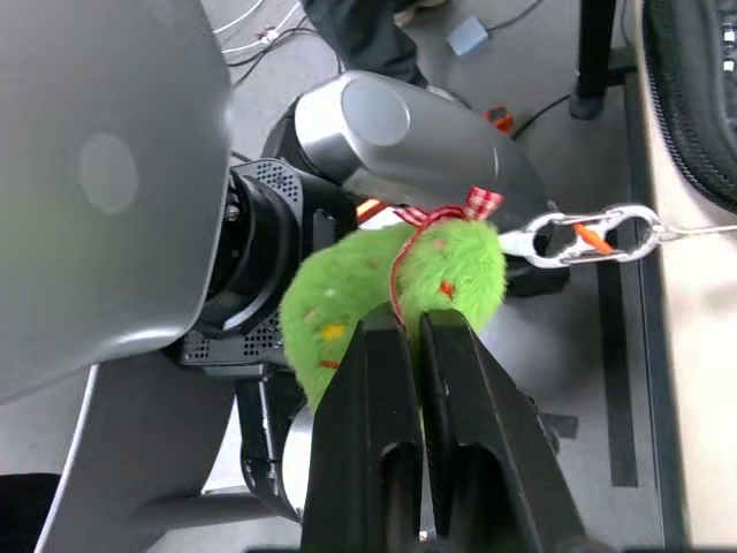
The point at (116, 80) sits 0.11 m from the camera.
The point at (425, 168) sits 0.30 m from the camera.
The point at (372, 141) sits 0.27 m from the camera.
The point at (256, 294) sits 0.18 m from the camera.
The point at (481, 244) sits 0.11 m from the camera.
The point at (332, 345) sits 0.10 m from the camera.
